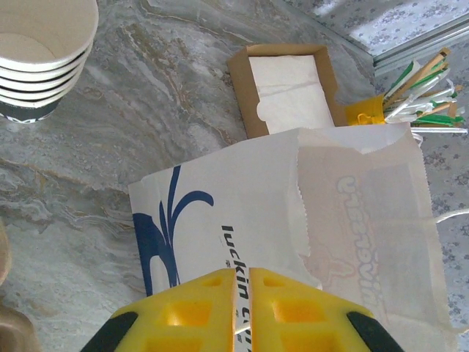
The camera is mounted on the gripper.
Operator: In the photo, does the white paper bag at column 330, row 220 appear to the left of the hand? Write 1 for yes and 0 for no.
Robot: 0
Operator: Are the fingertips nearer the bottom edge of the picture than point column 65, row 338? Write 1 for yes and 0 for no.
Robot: 0
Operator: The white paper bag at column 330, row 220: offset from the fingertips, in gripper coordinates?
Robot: right by 80 mm, then down by 75 mm, then forward by 148 mm
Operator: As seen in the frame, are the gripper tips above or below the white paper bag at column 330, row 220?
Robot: below
